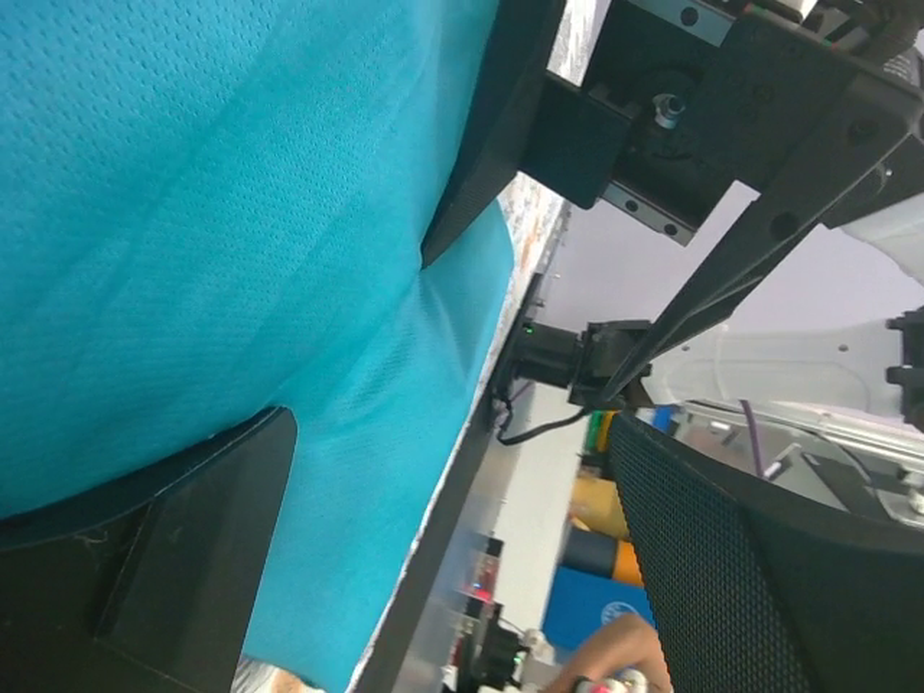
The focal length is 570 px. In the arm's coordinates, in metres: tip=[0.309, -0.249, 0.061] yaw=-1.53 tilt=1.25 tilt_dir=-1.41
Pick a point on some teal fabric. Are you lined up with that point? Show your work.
Teal fabric: at (225, 166)
Spot straight below the gripper: (309, 384)
Gap right in the picture ≈ -0.010 m
Gap up in the picture ≈ 0.069 m
Picture right, in the arm's axes = (cos(yaw), sin(yaw)) = (cos(-1.53), sin(-1.53)) = (0.041, -0.999)
Picture up, in the arm's axes = (-sin(yaw), cos(yaw)) = (0.999, 0.041)
Move = gap right * picture right + gap up * picture up = -0.010 * (0.041, -0.999) + 0.069 * (0.999, 0.041) = (0.069, 0.013) m
Target = tip + move = (0.309, -0.249) + (0.069, 0.013) = (0.378, -0.236) m
Length of the move = sqrt(0.069^2 + 0.013^2) = 0.070 m
Lined up (within 0.02 m)? 0.070 >= 0.02, so no
